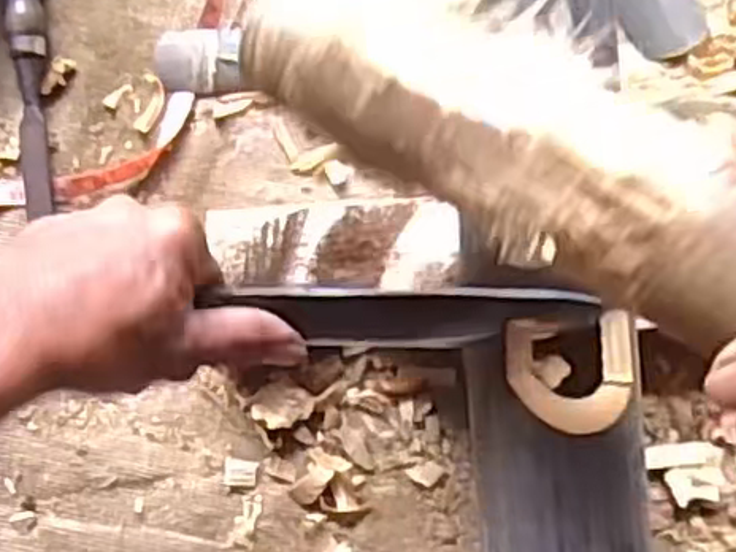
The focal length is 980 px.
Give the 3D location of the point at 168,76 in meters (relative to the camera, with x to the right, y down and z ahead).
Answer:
(-0.112, -0.112, 0.550)

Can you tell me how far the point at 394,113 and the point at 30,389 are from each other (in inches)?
6.78

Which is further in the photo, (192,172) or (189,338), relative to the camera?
(192,172)

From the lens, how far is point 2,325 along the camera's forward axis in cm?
34.4

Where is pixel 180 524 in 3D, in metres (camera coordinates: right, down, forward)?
(-0.102, 0.136, 0.526)

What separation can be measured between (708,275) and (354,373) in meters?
0.244

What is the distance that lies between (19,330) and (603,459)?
25.6 cm

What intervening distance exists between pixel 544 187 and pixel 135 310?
6.13 inches

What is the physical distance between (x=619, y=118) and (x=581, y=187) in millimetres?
35

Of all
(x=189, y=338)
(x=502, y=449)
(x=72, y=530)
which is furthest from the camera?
(x=72, y=530)

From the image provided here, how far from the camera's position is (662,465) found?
558 millimetres

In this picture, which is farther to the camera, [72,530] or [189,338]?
[72,530]

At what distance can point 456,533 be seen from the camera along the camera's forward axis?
54.1 cm

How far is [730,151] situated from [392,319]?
0.155 m

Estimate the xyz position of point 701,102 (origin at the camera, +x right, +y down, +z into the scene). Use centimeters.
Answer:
(17.2, -9.2, 58.9)

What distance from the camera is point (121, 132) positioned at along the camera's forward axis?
0.545m

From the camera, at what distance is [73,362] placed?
1.183 feet

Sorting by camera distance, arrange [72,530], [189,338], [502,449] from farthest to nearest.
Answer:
[72,530] → [502,449] → [189,338]

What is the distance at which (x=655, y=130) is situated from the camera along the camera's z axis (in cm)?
36.6

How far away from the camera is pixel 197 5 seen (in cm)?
56.0

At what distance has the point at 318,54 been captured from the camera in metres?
0.395

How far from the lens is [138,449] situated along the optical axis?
52.7 centimetres
